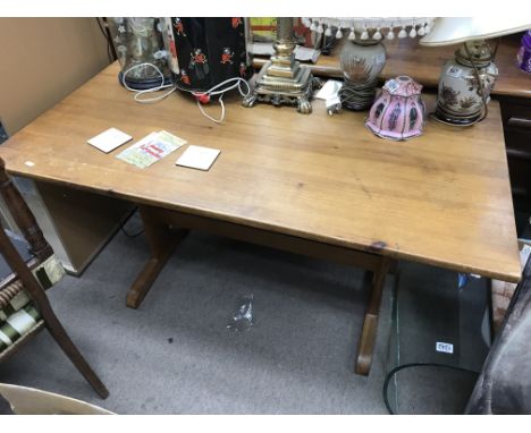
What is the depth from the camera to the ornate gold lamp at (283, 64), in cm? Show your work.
Edge pixels: (279, 17), (279, 105)
Physical size across the line of sight ≈ 26.2 cm
Apparent size = 105 - 17 = 88 px
Focal length ≈ 420 px
Depth = focal length × physical size / apparent size = 420 × 26.2 / 88 = 125.0 cm
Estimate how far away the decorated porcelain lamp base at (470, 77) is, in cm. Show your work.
Edge pixels: (477, 40), (458, 125)
Physical size across the line of sight ≈ 22.5 cm
Apparent size = √((477 - 458)² + (125 - 40)²) = 87 px
Depth = focal length × physical size / apparent size = 420 × 22.5 / 87 = 108.6 cm
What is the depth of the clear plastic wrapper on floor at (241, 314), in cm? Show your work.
Edge pixels: (252, 294), (234, 331)
Physical size across the line of sight ≈ 15.0 cm
Apparent size = √((252 - 234)² + (331 - 294)²) = 41 px
Depth = focal length × physical size / apparent size = 420 × 15.0 / 41 = 153.7 cm
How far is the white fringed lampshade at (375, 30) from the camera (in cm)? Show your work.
Edge pixels: (302, 23), (433, 23)
Physical size across the line of sight ≈ 29.3 cm
Apparent size = 433 - 302 = 131 px
Depth = focal length × physical size / apparent size = 420 × 29.3 / 131 = 93.9 cm
